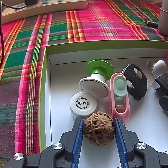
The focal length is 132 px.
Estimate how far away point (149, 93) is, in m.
0.159
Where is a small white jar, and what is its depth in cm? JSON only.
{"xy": [83, 105], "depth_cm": 12.2}
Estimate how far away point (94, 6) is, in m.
0.323
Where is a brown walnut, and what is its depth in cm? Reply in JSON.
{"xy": [98, 131], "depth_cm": 10.1}
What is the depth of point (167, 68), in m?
0.190
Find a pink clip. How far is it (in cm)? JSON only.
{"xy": [119, 99], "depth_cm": 12.5}
